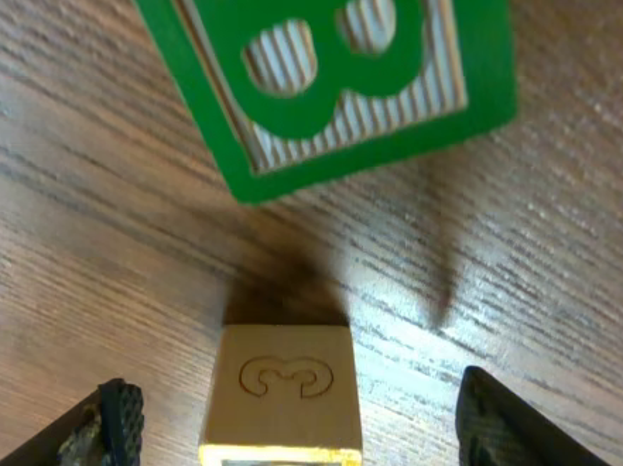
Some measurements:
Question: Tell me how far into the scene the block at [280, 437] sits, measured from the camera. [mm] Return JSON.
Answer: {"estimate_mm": 79}

